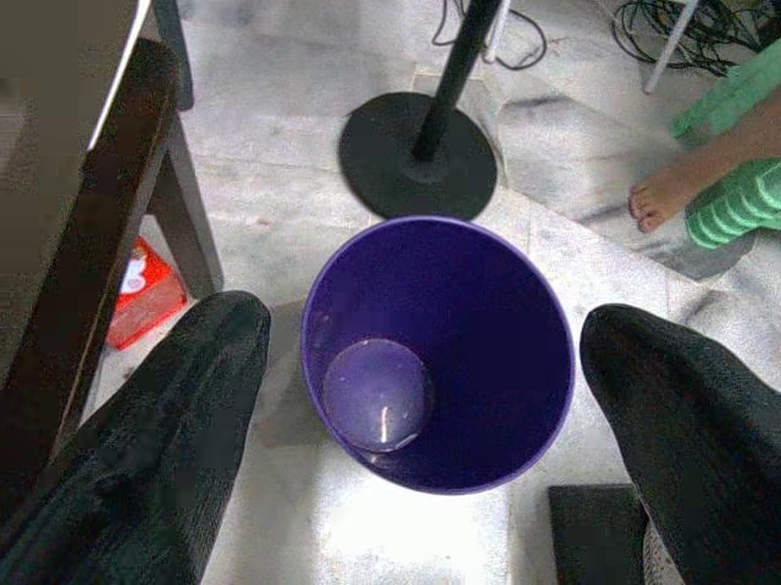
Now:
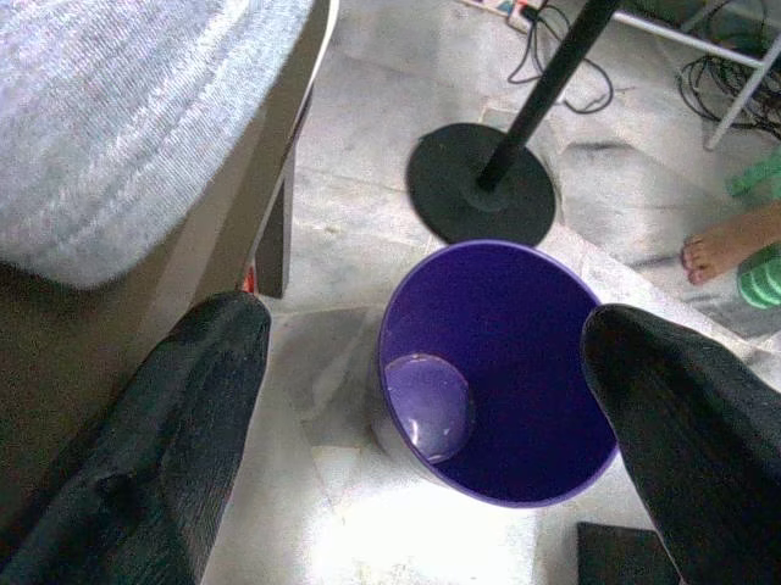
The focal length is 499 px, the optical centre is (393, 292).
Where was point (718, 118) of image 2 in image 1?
[654, 60]
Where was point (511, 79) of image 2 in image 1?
[436, 41]
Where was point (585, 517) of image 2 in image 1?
[553, 480]
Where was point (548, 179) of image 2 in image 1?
[486, 142]
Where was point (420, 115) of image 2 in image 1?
[346, 89]
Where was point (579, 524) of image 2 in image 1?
[549, 488]
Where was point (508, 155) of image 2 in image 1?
[439, 121]
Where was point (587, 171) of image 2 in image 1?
[527, 129]
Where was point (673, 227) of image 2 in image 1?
[618, 176]
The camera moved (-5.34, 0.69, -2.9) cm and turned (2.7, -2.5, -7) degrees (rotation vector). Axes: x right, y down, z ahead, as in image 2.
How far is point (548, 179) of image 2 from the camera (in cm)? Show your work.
Same point in image 1: (486, 142)
Lens distortion: small
With the camera's turn undone = (486, 142) rotated by (-2.7, 2.5, 7) degrees = (524, 180)
Parallax in x = 524 − 548 = -24 px
Pixels from centre = 524 − 393 = 131 px
Depth = (focal length × move right − pixels from centre × move ahead) ÷ parallax = (499 × (-5.34) − 131 × (-2.9)) ÷ (-24) = (-2664.66 − (-379.9)) ÷ (-24) = -2284.76 ÷ (-24) = 95.2 cm
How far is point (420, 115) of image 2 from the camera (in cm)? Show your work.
Same point in image 1: (346, 89)
Lens distortion: small
With the camera's turn undone = (346, 89) rotated by (-2.7, 2.5, 7) degrees = (392, 113)
Parallax in x = 392 − 420 = -28 px
Pixels from centre = 392 − 393 = -1 px
Depth = (focal length × move right − pixels from centre × move ahead) ÷ parallax = (499 × (-5.34) − (-1) × (-2.9)) ÷ (-28) = (-2664.66 − 2.9) ÷ (-28) = -2667.56 ÷ (-28) = 95.3 cm
